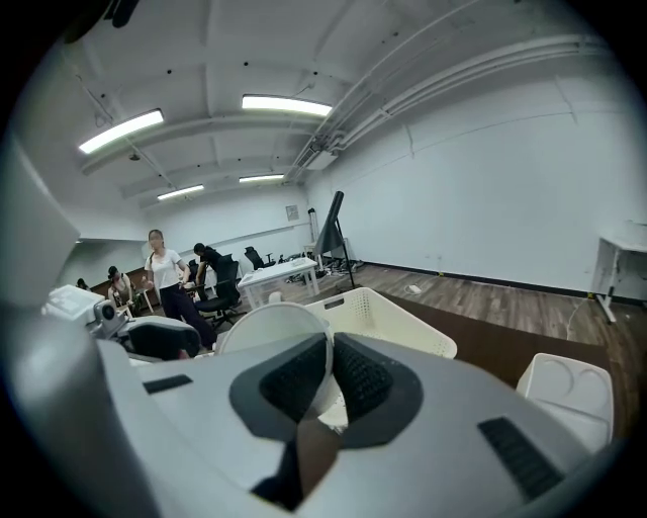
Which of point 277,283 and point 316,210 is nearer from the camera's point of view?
point 277,283

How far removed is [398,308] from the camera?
1.165ft

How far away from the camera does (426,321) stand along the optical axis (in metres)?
0.465

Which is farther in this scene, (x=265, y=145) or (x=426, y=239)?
(x=265, y=145)

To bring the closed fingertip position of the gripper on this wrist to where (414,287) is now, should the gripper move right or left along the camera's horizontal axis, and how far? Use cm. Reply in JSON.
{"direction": "right", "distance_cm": 129.9}

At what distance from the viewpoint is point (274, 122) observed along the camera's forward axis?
7.601ft

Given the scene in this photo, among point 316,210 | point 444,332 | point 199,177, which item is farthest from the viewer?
point 316,210

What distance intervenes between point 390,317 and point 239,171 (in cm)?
460.5

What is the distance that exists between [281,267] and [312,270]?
42.2cm

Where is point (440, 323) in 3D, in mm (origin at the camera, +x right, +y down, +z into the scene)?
(374, 224, 430)

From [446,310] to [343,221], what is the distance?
3.313 metres

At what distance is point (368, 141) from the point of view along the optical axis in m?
2.730

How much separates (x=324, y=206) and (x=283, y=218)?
4.993ft

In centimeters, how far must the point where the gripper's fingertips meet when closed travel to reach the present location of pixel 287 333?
3.5

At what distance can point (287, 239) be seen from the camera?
17.510ft

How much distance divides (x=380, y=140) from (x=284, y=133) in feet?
6.871

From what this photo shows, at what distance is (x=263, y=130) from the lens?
89.76 inches

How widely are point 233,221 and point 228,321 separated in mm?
3548

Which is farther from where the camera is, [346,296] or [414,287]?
[414,287]

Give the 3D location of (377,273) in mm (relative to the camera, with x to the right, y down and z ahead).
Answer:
(983, 337, 3085)

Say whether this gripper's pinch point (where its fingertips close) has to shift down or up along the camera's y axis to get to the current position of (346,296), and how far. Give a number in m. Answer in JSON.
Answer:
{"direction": "down", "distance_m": 0.080}

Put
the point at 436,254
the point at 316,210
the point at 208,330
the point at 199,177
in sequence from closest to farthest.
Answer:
the point at 208,330
the point at 436,254
the point at 199,177
the point at 316,210

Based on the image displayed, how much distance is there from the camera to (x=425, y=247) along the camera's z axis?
2.415m

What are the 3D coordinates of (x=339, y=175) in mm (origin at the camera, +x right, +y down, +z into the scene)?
(237, -2207, 3808)

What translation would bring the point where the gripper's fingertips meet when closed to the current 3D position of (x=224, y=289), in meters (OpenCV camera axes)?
(-1.540, 0.422, 1.847)

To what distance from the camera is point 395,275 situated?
2.769 m

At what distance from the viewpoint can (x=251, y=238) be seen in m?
4.676
